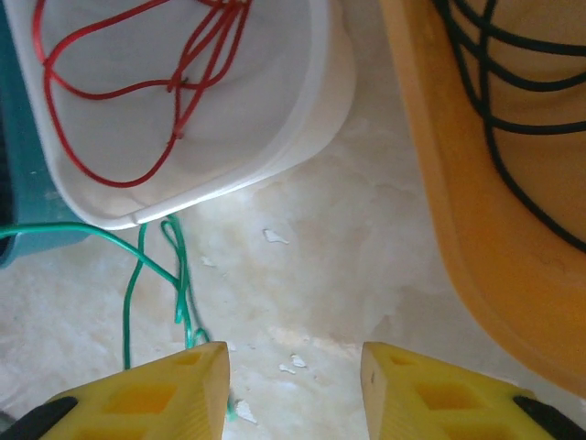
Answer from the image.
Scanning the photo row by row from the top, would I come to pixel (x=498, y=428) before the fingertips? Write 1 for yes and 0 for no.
0.
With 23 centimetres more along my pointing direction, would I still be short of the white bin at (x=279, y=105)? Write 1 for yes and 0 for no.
0
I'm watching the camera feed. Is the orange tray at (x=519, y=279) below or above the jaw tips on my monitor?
Above.
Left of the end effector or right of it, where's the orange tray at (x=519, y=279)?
Right.
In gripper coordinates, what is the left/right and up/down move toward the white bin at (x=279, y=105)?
Left 0.3 inches, then up 1.8 inches.
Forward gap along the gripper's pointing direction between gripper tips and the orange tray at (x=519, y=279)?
1.7 inches.
